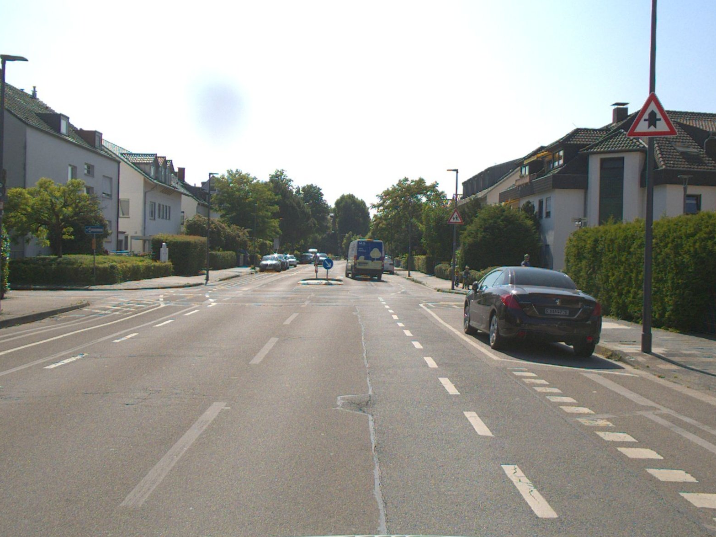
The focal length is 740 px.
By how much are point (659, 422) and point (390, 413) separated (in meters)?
2.63

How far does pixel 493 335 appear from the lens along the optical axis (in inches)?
505

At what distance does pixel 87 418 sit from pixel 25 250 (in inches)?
1375

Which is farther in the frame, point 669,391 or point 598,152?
point 598,152

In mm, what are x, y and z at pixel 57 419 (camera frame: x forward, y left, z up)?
(6608, 2694, -1286)

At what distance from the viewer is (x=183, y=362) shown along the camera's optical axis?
10.2 m

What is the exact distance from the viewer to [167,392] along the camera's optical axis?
7.95 m

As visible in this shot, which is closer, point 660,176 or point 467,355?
point 467,355

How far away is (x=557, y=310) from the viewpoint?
1229cm

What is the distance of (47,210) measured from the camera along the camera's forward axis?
3378 centimetres

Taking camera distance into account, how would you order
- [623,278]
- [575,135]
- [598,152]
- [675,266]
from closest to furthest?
[675,266] → [623,278] → [598,152] → [575,135]

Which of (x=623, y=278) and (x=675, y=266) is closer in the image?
(x=675, y=266)

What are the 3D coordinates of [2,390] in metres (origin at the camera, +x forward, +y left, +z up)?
(8.12, 3.91, -1.29)

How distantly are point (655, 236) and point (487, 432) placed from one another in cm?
1283

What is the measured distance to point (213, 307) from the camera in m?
21.0

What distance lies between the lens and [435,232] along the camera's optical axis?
2578 inches

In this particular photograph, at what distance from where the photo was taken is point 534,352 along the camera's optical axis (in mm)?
12500

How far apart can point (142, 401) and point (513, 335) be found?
7.09 metres

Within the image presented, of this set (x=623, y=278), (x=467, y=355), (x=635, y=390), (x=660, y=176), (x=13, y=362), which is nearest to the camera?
(x=635, y=390)

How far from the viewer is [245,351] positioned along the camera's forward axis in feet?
37.4

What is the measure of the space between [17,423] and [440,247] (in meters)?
60.1

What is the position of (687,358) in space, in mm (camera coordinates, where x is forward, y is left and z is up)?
(12173, -5432, -1408)

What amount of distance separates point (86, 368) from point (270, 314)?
8.83 meters
